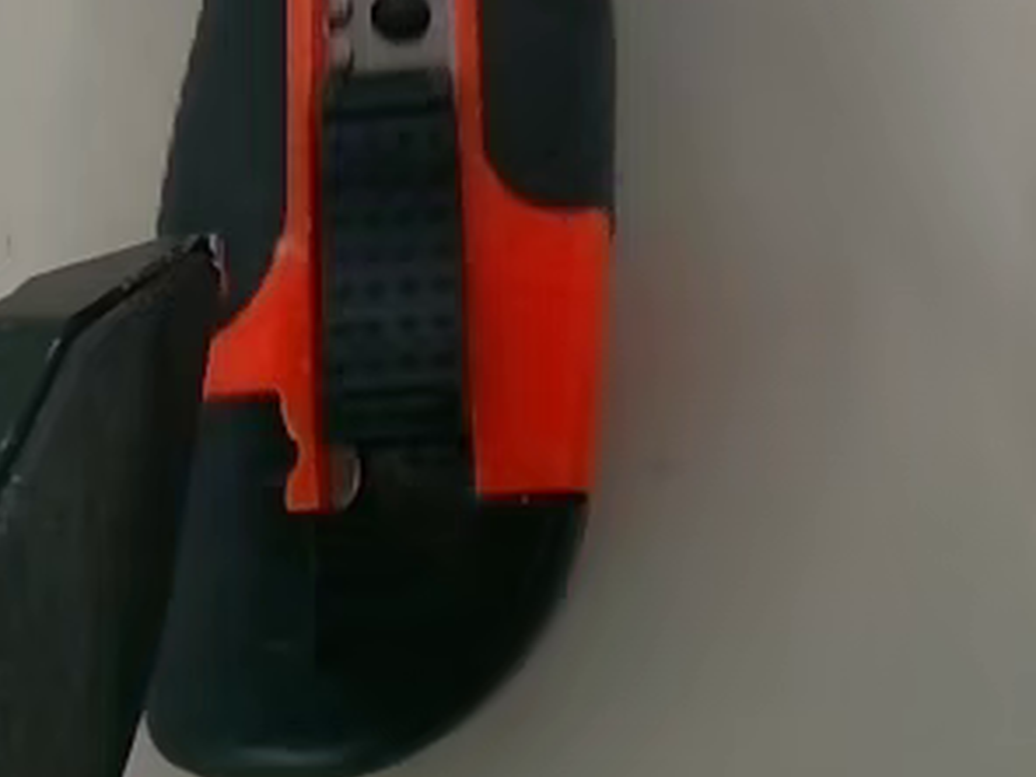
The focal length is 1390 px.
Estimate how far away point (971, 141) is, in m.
0.121
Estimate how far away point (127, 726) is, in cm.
8.2
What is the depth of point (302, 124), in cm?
11.1
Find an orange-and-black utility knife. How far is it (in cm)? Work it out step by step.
Location: (393, 145)
Edge pixels: (190, 71), (610, 80)
Size in pixels = sqrt((610 - 190)^2 + (80 - 71)^2) = 420 px
Real size ≈ 3.5 cm
Distance = focal length * real size / size in pixels = 1390 * 3.5 / 420 = 11.6 cm
